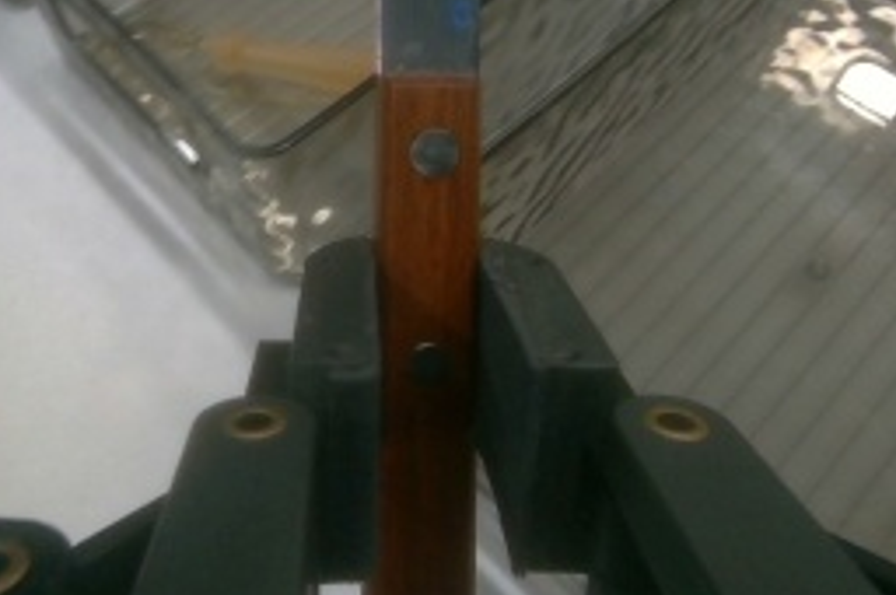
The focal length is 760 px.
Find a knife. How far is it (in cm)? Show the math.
Position in the image: (442, 246)
Endpoints: (381, 247), (479, 249)
Size in pixels = sqrt((479 - 381)^2 + (249 - 247)^2) = 98 px
Real size: about 1.1 cm
Depth = focal length * real size / size in pixels = 760 * 1.1 / 98 = 8.5 cm
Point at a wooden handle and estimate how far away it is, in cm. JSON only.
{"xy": [421, 589], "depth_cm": 8.6}
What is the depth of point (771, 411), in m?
0.224
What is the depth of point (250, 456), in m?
0.062
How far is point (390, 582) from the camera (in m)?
0.086
